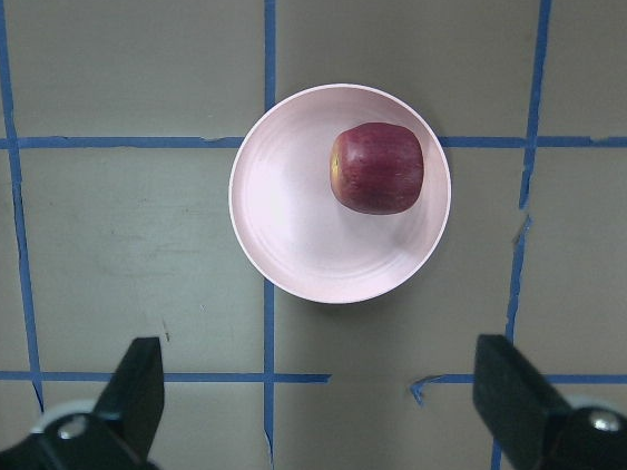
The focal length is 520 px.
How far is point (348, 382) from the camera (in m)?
0.53
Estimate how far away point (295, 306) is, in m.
0.51
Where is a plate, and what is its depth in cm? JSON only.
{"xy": [323, 252], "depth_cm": 49.2}
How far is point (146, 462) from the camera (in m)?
0.08
